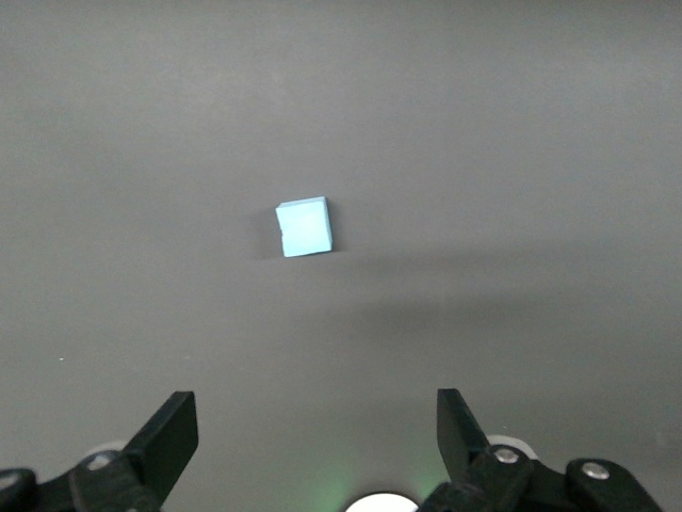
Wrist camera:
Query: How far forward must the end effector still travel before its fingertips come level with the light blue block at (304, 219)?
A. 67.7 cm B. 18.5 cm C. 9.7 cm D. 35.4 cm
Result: D.
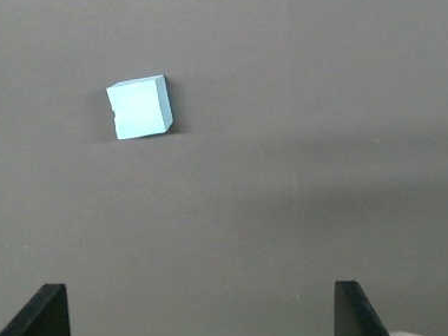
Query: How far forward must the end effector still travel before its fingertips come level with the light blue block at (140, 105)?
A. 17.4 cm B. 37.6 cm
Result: B.
